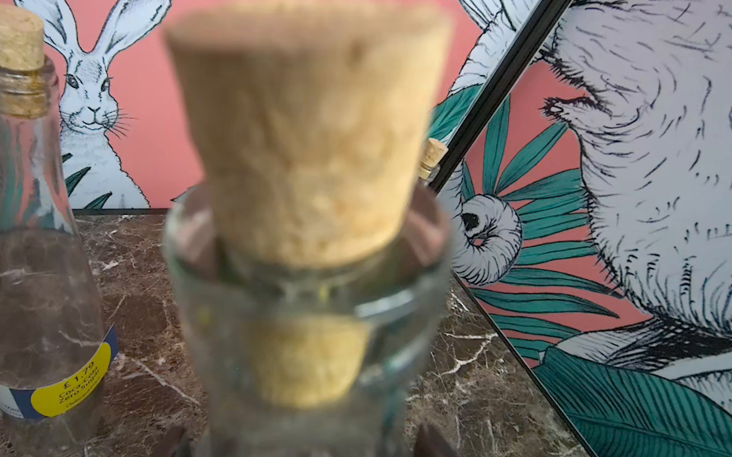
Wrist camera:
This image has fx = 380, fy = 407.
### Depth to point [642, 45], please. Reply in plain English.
The distance from the camera to point [642, 45] is 619 mm.

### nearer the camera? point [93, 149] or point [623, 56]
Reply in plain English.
Of point [93, 149] and point [623, 56], the camera is closer to point [93, 149].

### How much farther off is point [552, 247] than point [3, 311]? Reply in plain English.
Along the optical axis, point [552, 247] is offset behind point [3, 311] by 534 mm.

